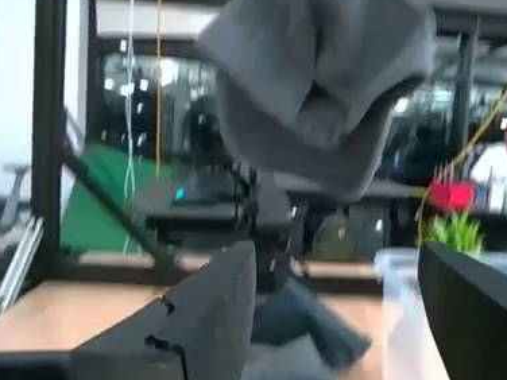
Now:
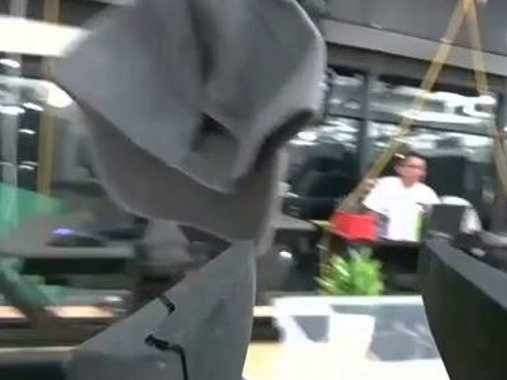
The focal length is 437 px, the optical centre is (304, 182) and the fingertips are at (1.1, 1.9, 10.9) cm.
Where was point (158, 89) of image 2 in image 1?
[279, 61]
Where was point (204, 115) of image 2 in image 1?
[314, 84]
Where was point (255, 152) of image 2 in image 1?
[362, 114]
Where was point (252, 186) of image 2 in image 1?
[355, 146]
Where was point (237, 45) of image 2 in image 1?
[352, 25]
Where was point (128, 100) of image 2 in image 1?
[256, 70]
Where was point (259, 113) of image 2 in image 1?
[368, 82]
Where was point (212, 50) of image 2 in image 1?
[326, 30]
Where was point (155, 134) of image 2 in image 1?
[274, 99]
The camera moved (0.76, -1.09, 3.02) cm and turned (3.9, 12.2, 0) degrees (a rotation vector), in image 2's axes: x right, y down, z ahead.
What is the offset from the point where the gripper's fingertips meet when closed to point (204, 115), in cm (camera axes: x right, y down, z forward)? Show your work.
In image 1: (314, 84)
Lens distortion: small, but the shift is too small to rely on once the turn is undone
Estimated depth ≈ 33.1 cm
Right of the camera = (x - centre x) * depth / focal length = (204 - 304) * 33.1 / 437 = -7.6 cm
Down from the camera = (y - centre y) * depth / focal length = (115 - 182) * 33.1 / 437 = -5.1 cm
Offset = (right, down, depth) - fingertips = (-7.6, -5.1, 33.1) - (1.1, 1.9, 10.9) = (-8.7, -7.0, 22.2) cm
Is that point where the fingertips would close? no
